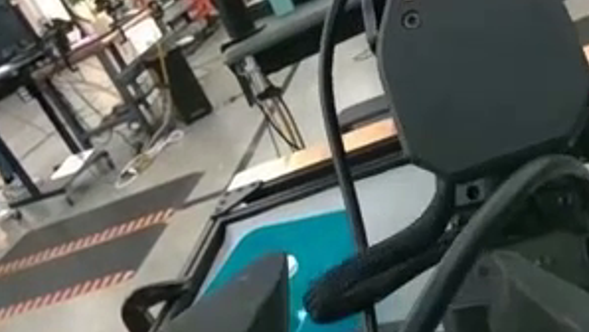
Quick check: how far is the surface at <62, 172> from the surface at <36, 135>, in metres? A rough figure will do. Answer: 0.4
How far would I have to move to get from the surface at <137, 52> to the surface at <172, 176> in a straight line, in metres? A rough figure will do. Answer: 1.1
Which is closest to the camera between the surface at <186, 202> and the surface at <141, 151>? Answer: surface at <186, 202>
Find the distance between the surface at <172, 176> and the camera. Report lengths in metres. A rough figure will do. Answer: 4.0
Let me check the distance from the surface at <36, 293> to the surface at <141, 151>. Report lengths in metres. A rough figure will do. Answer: 1.6
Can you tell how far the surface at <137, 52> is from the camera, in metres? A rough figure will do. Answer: 4.5
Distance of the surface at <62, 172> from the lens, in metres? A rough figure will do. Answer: 4.7
